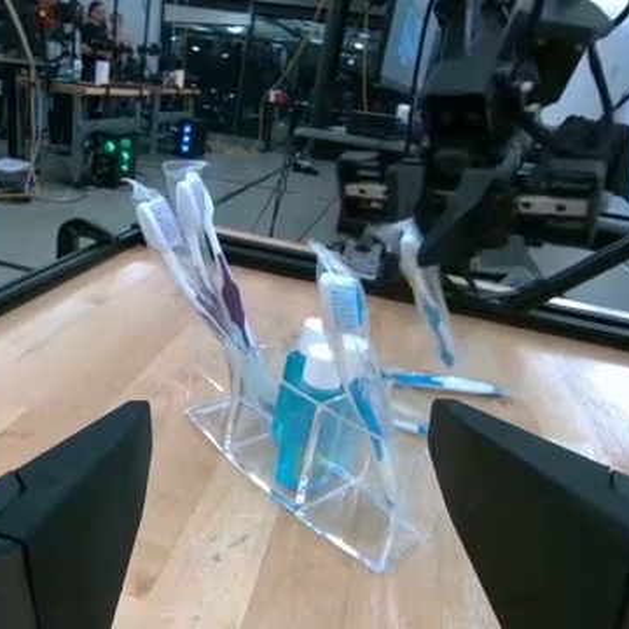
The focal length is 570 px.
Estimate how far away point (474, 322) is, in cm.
65.1
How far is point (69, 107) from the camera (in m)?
3.72
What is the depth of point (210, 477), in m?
0.36
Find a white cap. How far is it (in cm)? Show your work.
Location: (322, 376)
Opposite edges: (321, 343), (321, 390)
Size in the image = 390 - 343 = 47 px
Real size ≈ 2.8 cm
Depth = focal length · real size / size in the image = 570 · 2.8 / 47 = 34.0 cm
